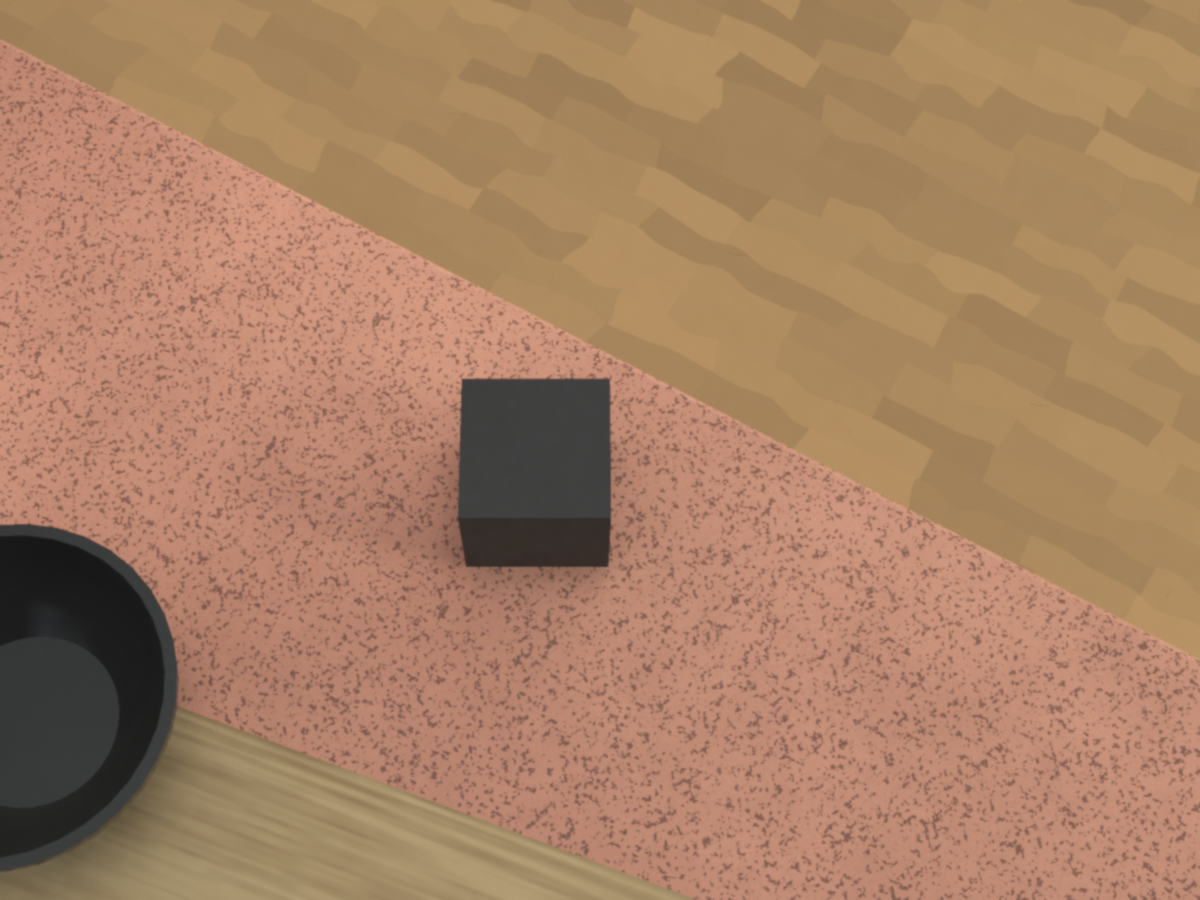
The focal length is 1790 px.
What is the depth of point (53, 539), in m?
0.438
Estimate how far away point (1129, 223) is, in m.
1.504
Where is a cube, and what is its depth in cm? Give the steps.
Position in the image: (535, 472)
Endpoints: (534, 378), (534, 566)
Size in pixels = 566 - 378 = 188 px
Physical size ≈ 5.1 cm
Depth = focal length * physical size / size in pixels = 1790 * 5.1 / 188 = 48.6 cm
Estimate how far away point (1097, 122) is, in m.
1.541
